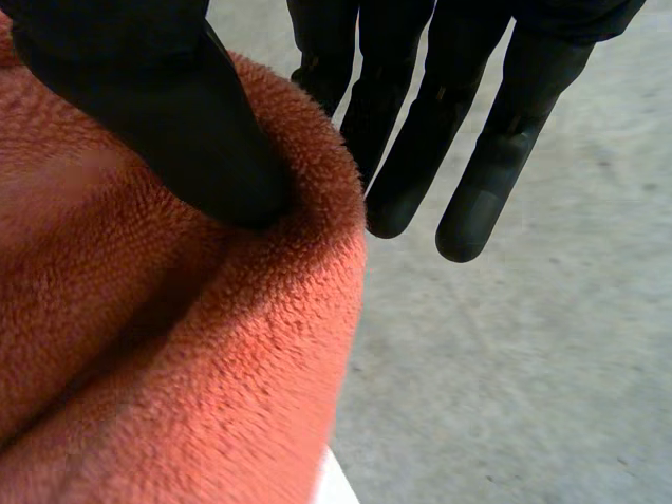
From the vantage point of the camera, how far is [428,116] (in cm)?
14.5

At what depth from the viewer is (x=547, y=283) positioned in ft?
1.940

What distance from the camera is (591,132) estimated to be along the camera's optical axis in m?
0.565

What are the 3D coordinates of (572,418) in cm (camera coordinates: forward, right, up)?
(59.3, 33.6, -23.8)

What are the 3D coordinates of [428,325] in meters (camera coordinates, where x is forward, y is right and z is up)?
(0.640, 0.141, -0.113)

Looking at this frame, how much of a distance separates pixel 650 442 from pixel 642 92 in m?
0.471

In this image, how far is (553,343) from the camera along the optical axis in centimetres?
59.4

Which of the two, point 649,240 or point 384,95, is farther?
point 649,240

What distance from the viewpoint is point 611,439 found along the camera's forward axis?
58.1cm

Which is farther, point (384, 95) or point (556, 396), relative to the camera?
point (556, 396)

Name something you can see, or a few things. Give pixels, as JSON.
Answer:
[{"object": "orange towel", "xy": [179, 358]}]

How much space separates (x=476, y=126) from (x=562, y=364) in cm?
36.3

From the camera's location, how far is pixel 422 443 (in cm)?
65.2

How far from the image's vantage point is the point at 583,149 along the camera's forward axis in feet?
1.867

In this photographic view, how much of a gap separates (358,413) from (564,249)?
40.0 cm

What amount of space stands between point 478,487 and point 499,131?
2.165 feet

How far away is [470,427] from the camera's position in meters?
0.632

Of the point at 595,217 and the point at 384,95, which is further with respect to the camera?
the point at 595,217
